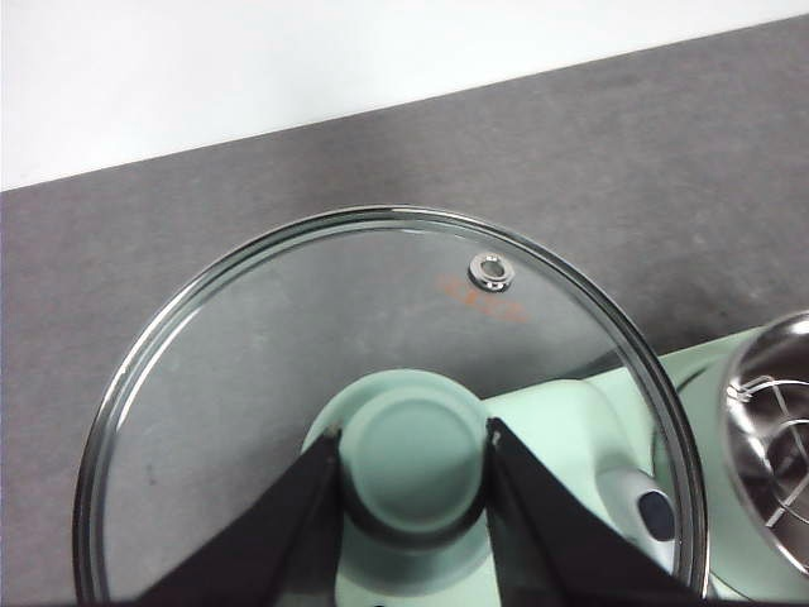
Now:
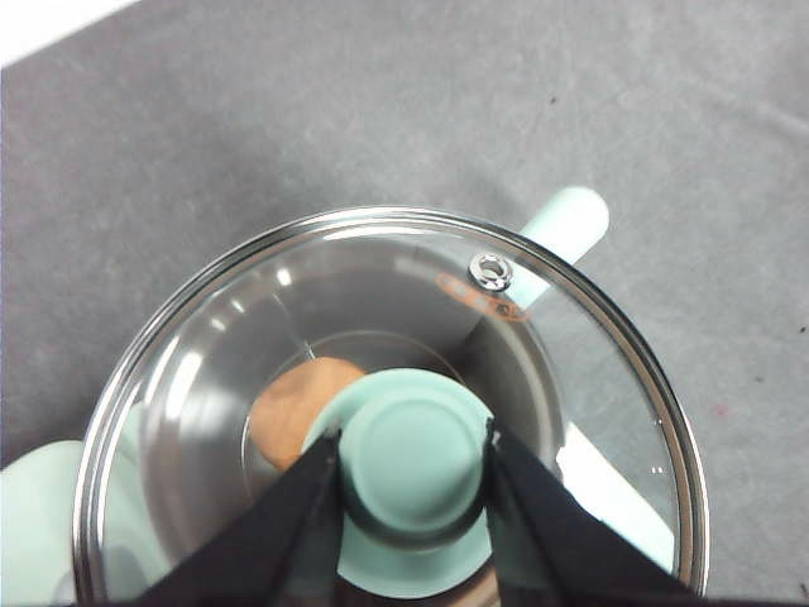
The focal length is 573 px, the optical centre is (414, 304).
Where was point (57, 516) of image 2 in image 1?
[578, 429]
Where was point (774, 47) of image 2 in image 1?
out of view
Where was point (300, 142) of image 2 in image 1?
[714, 212]
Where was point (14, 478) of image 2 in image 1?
[549, 392]
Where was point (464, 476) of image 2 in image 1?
moved
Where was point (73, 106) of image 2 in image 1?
[541, 131]
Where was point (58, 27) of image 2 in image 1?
[541, 67]
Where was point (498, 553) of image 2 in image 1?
on the gripper
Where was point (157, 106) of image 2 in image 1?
[604, 150]
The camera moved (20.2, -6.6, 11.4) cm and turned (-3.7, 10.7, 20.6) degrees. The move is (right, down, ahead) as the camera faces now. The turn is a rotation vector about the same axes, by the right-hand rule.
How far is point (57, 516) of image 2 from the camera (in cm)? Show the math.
Match in image 1: (578, 429)
Lens distortion: small
Corrected for the turn = (578, 429) rotated by (3.7, -10.7, -20.6) degrees = (493, 343)
Shift in x = 493 − 57 = 436 px
Pixels from centre = 493 − 414 = 79 px
Depth = (focal length × move right − pixels from centre × move ahead) ÷ shift = (573 × 20.2 − 79 × 11.4) ÷ 436 = (11574.6 − 900.6) ÷ 436 = 10674 ÷ 436 = 24.5 cm
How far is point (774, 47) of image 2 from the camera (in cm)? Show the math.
Match in image 1: out of view, so can't triangulate
Depth by eye ≈ 48.7 cm
